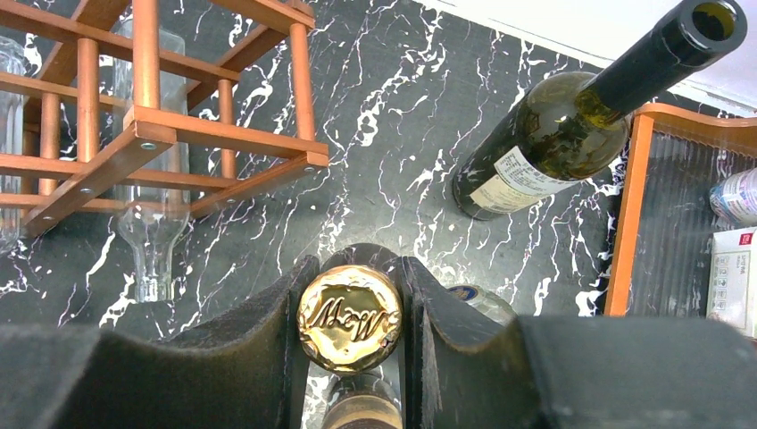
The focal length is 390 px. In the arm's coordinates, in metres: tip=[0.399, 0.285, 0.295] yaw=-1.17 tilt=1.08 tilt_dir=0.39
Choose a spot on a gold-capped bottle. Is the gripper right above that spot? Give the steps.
Gold-capped bottle: at (351, 306)
Going straight down, the gripper lands at: (358, 264)
Gap right in the image ≈ -0.001 m
Gap up in the image ≈ -0.016 m
Image right, in the arm's axes = (cos(yaw), sin(yaw)) = (cos(-1.17), sin(-1.17)) = (0.390, -0.921)
Image up, in the arm's axes = (-sin(yaw), cos(yaw)) = (0.921, 0.390)
Move = gap right · image right + gap up · image up = -0.001 · (0.390, -0.921) + (-0.016) · (0.921, 0.390) = (-0.015, -0.005) m
Goal = tip + move = (0.399, 0.285) + (-0.015, -0.005) = (0.384, 0.280) m
Length of the move = √((-0.015)² + (-0.005)²) = 0.016 m
Lined up (within 0.02 m)? 0.016 < 0.02, so yes
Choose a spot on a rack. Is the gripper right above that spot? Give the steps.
Rack: at (156, 129)
Going straight down, the gripper lands at: (358, 264)
Gap right in the image ≈ -0.105 m
Gap up in the image ≈ 0.074 m
Image right, in the arm's axes = (cos(yaw), sin(yaw)) = (cos(-1.17), sin(-1.17)) = (0.390, -0.921)
Image up, in the arm's axes = (-sin(yaw), cos(yaw)) = (0.921, 0.390)
Move = gap right · image right + gap up · image up = -0.105 · (0.390, -0.921) + 0.074 · (0.921, 0.390) = (0.027, 0.126) m
Goal = tip + move = (0.399, 0.285) + (0.027, 0.126) = (0.426, 0.411) m
Length of the move = √(0.027² + 0.126²) = 0.129 m
Lined up (within 0.02 m)? 0.129 ≥ 0.02, so no
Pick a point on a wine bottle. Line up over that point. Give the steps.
Wine bottle: at (558, 138)
Going straight down, the gripper lands at: (358, 264)
Gap right in the image ≈ 0.126 m
Gap up in the image ≈ 0.087 m
Image right, in the arm's axes = (cos(yaw), sin(yaw)) = (cos(-1.17), sin(-1.17)) = (0.390, -0.921)
Image up, in the arm's axes = (-sin(yaw), cos(yaw)) = (0.921, 0.390)
Move = gap right · image right + gap up · image up = 0.126 · (0.390, -0.921) + 0.087 · (0.921, 0.390) = (0.129, -0.082) m
Goal = tip + move = (0.399, 0.285) + (0.129, -0.082) = (0.528, 0.203) m
Length of the move = √(0.129² + (-0.082)²) = 0.153 m
Lined up already (within 0.02 m)? 0.153 ≥ 0.02, so no
